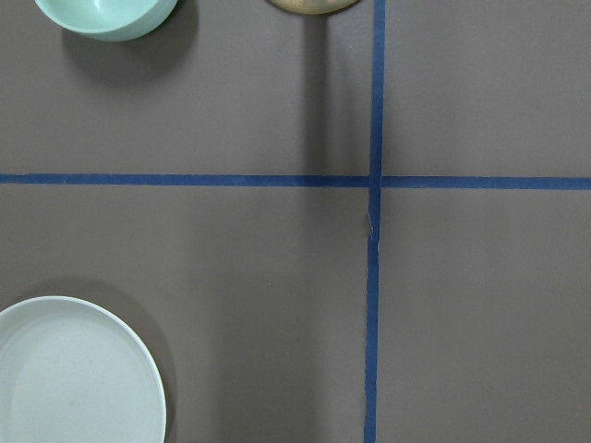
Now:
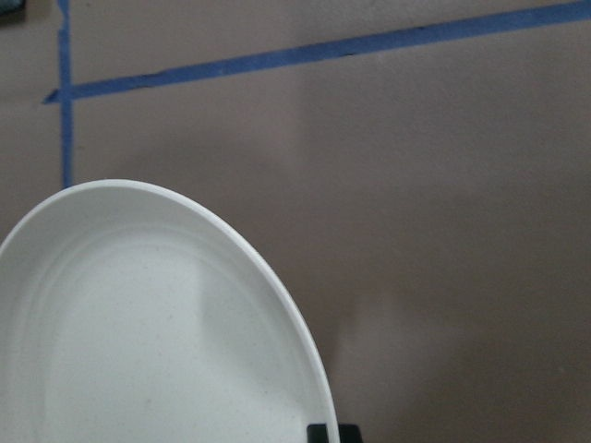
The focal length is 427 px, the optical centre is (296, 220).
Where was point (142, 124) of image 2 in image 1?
[11, 207]
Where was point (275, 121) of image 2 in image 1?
[95, 218]
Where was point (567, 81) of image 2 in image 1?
[257, 219]
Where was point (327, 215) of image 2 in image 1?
[121, 281]
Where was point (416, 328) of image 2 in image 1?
[165, 354]
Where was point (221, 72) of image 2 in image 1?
[64, 181]
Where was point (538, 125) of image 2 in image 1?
[240, 243]
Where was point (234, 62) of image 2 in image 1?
[73, 176]
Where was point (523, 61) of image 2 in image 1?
[236, 204]
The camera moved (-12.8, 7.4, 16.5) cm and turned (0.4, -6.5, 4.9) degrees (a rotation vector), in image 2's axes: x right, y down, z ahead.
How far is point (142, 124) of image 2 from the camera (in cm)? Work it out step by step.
Match in image 1: (11, 207)
Lens distortion: small
Corrected for the turn = (11, 207) rotated by (-0.4, 6.5, -4.9) degrees = (76, 232)
Parallax in y = 232 - 124 = 108 px
Pixels from centre = 232 - 220 = 12 px
Depth = (focal length * move down - pixels from centre * move ahead) / parallax = (427 * 7.4 - 12 * 16.5) / 108 = (3159.8 - 198) / 108 = 2961.8 / 108 = 27.4 cm
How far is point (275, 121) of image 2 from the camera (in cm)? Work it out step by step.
Match in image 1: (95, 218)
Lens distortion: small
Corrected for the turn = (95, 218) rotated by (-0.4, 6.5, -4.9) degrees = (152, 235)
Parallax in x = 152 - 275 = -123 px
Pixels from centre = 152 - 296 = -144 px
Depth = (focal length * move right - pixels from centre * move ahead) / parallax = (427 * (-12.8) - (-144) * 16.5) / (-123) = (-5465.6 - (-2376)) / (-123) = -3089.6 / (-123) = 25.1 cm
